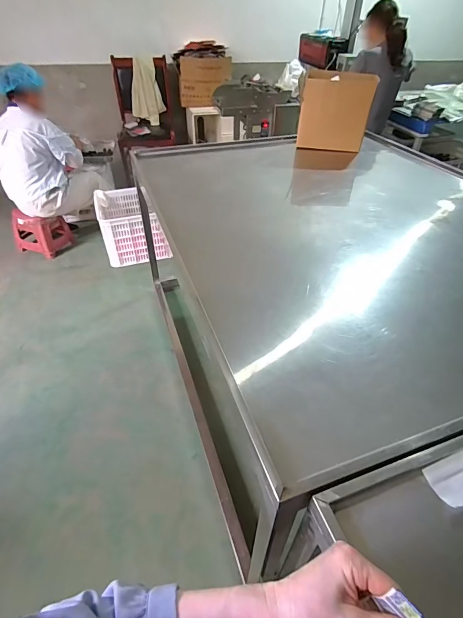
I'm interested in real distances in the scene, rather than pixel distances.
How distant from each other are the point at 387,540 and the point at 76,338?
1.491 meters

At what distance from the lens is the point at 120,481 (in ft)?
3.690

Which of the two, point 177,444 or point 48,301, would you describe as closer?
point 177,444

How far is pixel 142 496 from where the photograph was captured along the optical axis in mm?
1099

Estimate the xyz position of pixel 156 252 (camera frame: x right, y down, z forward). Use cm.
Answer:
(-38.5, -28.9, 175.9)

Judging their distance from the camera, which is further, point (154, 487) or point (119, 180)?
point (119, 180)

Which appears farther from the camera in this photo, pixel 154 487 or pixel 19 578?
pixel 154 487

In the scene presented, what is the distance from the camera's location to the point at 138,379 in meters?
1.413

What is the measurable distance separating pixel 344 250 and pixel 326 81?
86.9 centimetres

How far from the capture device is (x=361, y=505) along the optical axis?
0.454m

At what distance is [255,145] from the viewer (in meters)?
1.612

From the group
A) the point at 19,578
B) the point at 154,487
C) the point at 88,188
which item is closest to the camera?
the point at 19,578

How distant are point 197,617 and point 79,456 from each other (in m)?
1.000

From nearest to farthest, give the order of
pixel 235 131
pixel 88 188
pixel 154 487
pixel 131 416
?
pixel 154 487 → pixel 131 416 → pixel 88 188 → pixel 235 131

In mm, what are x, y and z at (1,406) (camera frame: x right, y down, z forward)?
(-883, 372, 1318)

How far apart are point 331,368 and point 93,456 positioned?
0.949 metres

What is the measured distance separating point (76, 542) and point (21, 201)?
5.715 feet

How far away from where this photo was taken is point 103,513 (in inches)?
41.13

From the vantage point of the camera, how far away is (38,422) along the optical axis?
126.0 cm

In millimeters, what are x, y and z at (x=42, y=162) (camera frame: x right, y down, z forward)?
(-989, -767, 1796)

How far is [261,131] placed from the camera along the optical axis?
234.7 cm

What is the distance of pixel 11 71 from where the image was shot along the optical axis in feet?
5.449

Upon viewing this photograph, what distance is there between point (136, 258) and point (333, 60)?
1.865 meters
